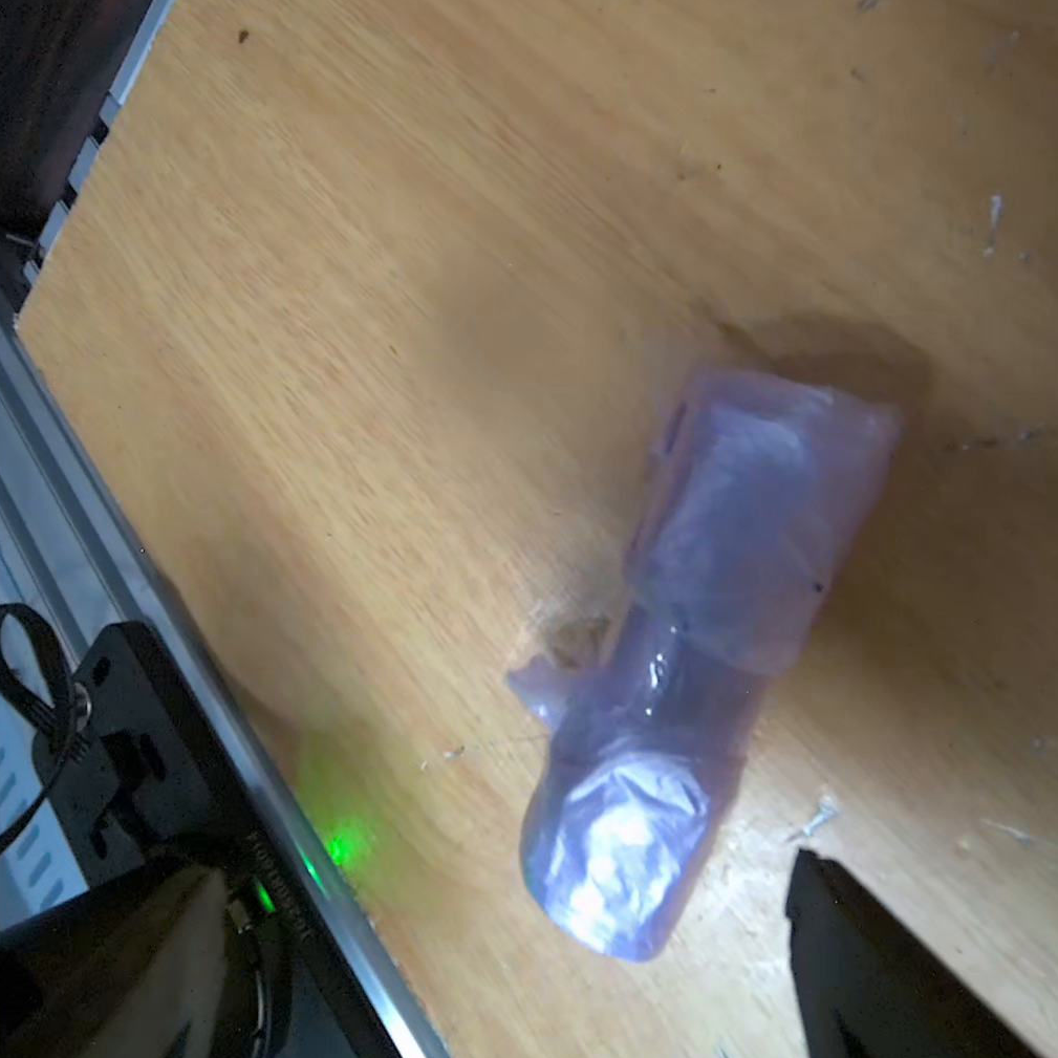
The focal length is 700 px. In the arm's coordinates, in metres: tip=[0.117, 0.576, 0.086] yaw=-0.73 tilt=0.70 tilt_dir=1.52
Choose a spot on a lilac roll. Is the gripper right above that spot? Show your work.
Lilac roll: at (699, 643)
Where the gripper would land: (602, 802)
Gap right in the picture ≈ 0.019 m
Gap up in the picture ≈ 0.029 m
Picture right, in the arm's axes = (cos(yaw), sin(yaw)) = (cos(-0.73), sin(-0.73)) = (0.745, -0.667)
Picture up, in the arm's axes = (-sin(yaw), cos(yaw)) = (0.667, 0.745)
Move = gap right × picture right + gap up × picture up = 0.019 × (0.745, -0.667) + 0.029 × (0.667, 0.745) = (0.033, 0.009) m
New position = tip + move = (0.117, 0.576) + (0.033, 0.009) = (0.150, 0.585) m
Distance to move = √(0.033² + 0.009²) = 0.034 m
Lined up (within 0.02 m)? 0.034 ≥ 0.02, so no
